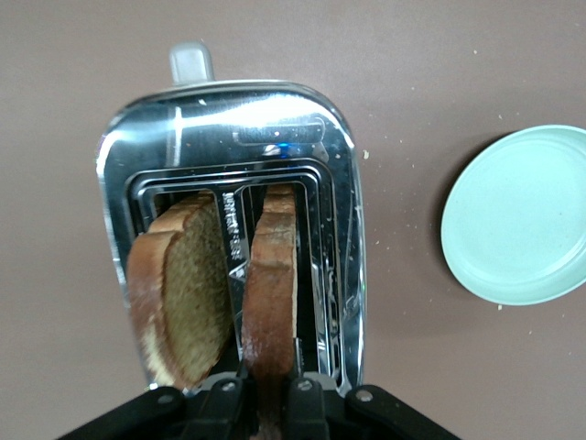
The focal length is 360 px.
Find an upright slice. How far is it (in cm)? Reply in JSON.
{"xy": [273, 285], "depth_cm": 12.7}
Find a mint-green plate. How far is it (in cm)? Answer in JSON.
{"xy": [522, 215], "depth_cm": 39.0}
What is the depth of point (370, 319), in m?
0.43
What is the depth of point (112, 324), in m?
0.43
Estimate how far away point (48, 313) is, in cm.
42.6
